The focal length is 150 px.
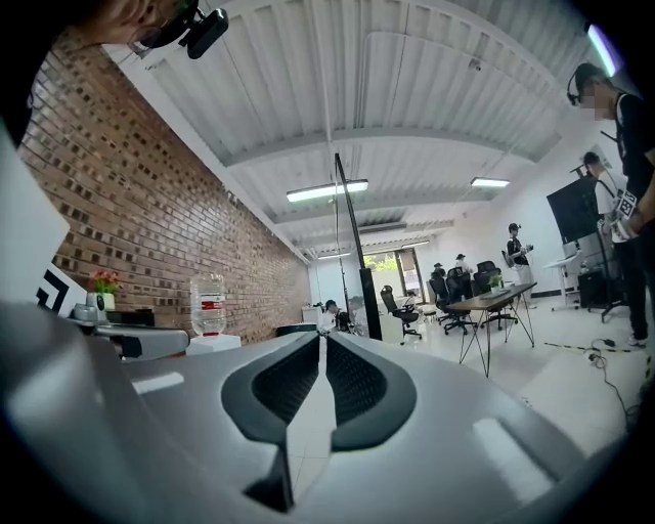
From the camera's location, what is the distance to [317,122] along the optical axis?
125.8 centimetres

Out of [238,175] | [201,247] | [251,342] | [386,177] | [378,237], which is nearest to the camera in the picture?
[201,247]

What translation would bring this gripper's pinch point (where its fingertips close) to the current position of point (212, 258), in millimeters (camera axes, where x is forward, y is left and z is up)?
(1029, 956, 38)

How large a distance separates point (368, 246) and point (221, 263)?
371.5 cm

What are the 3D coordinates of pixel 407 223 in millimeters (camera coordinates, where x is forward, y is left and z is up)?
(3907, -2241, 908)

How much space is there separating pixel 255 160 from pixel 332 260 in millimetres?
3214

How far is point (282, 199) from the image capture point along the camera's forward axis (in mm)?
2404

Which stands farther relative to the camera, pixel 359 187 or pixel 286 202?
pixel 286 202

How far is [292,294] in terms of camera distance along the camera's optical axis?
3168mm

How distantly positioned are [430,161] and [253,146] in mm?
2401

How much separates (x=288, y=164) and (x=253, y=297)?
168.4 centimetres

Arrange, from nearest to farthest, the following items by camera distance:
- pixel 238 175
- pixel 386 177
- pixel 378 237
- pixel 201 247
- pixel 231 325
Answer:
pixel 201 247 < pixel 231 325 < pixel 238 175 < pixel 386 177 < pixel 378 237

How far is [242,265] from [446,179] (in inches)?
139.81

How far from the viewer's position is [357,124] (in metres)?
1.312

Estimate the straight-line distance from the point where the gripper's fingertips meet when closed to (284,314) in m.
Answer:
2.707

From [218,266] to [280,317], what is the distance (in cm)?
149.1

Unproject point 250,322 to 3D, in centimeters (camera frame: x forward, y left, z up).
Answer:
(152.7, 83.8, -73.2)

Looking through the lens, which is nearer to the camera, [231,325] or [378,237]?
[231,325]

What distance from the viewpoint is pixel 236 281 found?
1.442 m

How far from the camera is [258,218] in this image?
211.9 centimetres

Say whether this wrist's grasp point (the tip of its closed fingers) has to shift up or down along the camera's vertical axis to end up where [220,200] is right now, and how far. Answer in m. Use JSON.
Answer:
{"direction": "up", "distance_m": 0.609}

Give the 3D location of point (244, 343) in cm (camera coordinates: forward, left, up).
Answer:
(132.4, 82.4, -87.1)

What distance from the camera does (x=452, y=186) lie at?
2444 millimetres

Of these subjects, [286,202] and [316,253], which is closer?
[286,202]

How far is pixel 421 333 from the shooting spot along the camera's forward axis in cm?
233.3

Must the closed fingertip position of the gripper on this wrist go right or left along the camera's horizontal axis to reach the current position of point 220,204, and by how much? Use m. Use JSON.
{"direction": "left", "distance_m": 1.024}

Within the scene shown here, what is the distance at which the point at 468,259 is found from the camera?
3.184 m
